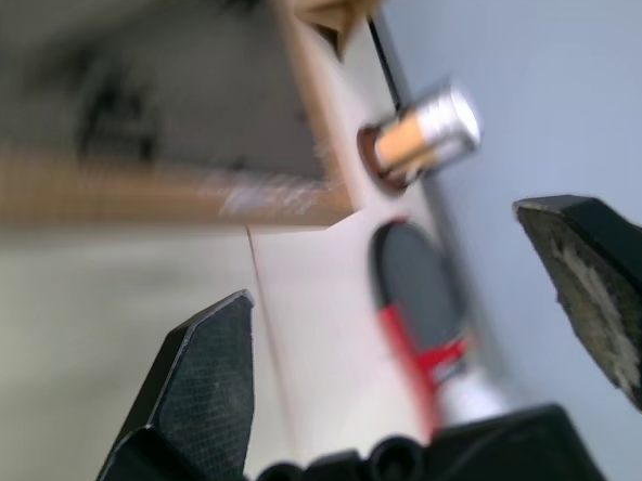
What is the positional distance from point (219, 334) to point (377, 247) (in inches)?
13.65

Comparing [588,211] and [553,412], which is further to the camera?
[588,211]

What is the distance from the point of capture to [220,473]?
0.079m

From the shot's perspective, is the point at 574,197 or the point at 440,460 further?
the point at 574,197

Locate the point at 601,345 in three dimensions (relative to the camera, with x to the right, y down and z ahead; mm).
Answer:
(52, 19, 78)

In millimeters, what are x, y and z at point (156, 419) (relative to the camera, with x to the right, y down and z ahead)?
(-27, 29, 69)

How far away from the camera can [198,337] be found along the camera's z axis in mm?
87

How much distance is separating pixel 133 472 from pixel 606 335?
8.2 cm

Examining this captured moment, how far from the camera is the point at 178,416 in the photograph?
0.074 meters

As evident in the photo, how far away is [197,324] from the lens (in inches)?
3.52

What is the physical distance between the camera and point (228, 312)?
0.336ft

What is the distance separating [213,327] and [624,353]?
0.077 m

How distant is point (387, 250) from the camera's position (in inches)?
17.31

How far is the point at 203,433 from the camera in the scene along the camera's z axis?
0.079 m

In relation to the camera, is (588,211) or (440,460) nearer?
(440,460)

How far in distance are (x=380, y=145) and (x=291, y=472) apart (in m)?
0.473

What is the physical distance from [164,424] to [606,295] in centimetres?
7.6

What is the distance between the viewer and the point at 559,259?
3.38 inches

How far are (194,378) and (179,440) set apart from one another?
0.012 m

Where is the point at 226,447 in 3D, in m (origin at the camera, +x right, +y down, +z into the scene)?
(-0.019, 0.041, 0.084)

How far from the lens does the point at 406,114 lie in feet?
1.617
